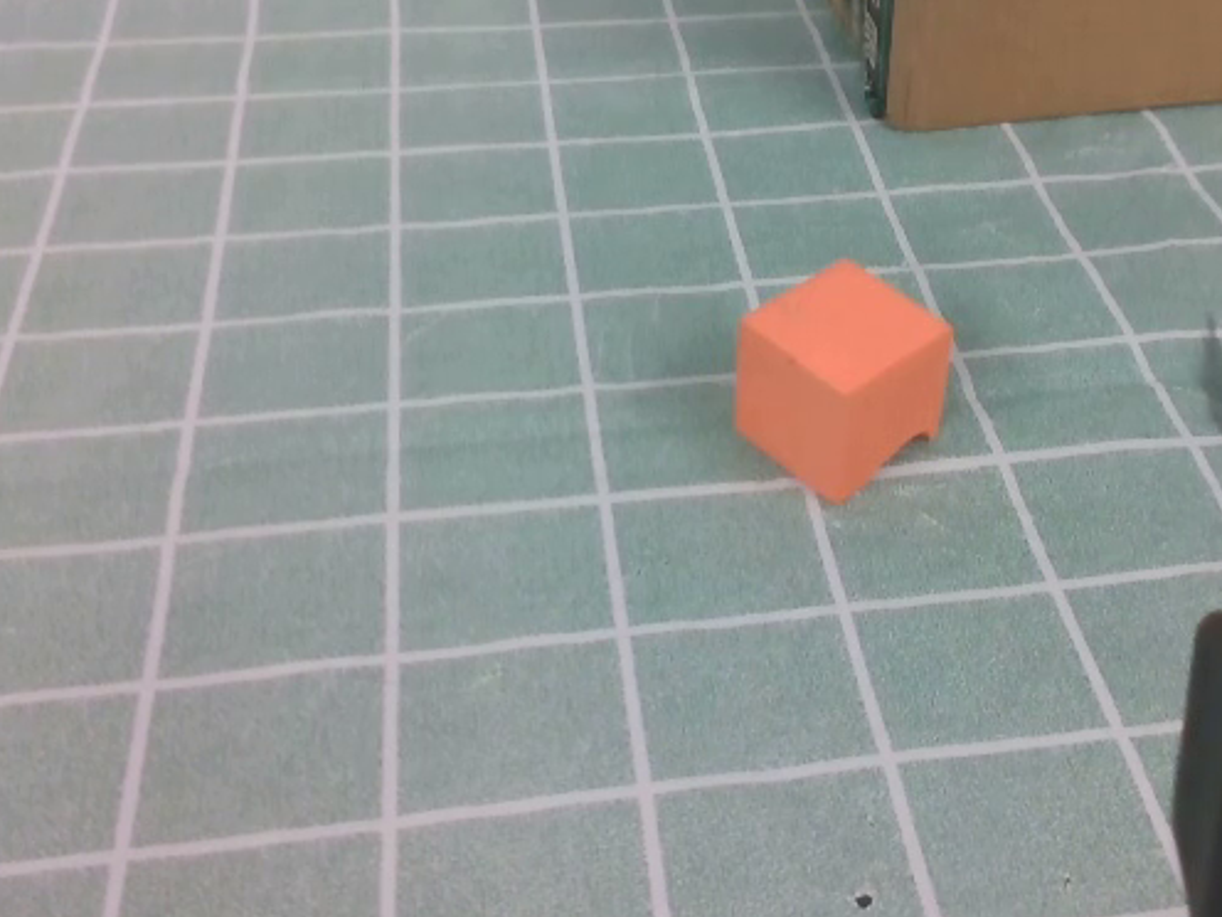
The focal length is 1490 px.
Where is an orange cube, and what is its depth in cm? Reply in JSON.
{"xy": [841, 361], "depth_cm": 33.3}
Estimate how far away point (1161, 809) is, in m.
0.290
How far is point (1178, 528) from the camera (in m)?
0.346
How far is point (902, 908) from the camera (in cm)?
27.3
